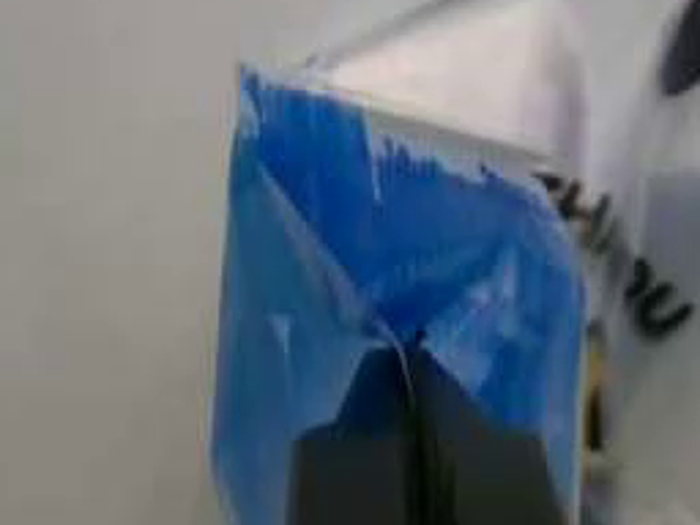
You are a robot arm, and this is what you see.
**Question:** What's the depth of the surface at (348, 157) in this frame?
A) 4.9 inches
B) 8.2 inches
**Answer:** A

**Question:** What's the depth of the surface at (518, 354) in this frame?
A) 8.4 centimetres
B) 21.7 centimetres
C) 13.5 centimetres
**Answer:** C

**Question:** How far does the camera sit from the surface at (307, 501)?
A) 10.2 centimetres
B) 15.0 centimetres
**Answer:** A

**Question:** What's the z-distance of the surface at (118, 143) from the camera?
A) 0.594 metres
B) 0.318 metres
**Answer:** B

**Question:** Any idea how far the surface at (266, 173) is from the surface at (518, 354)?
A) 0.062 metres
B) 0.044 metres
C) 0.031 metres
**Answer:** B

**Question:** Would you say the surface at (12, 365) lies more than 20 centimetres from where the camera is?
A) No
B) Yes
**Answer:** B

